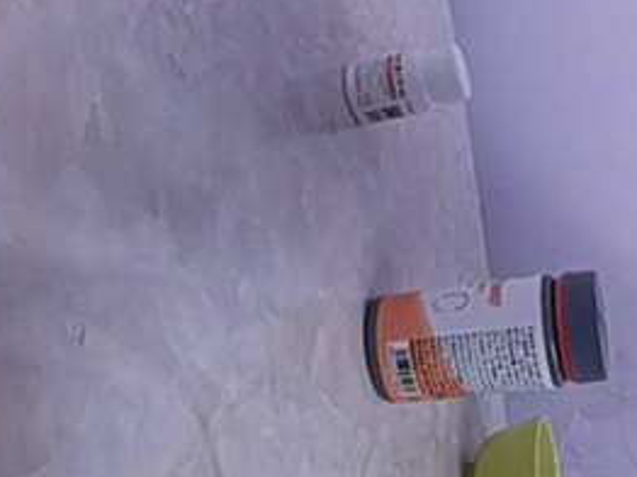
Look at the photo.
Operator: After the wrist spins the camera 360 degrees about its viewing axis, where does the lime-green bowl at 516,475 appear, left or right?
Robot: right
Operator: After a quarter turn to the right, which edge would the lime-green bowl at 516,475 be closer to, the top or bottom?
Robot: bottom
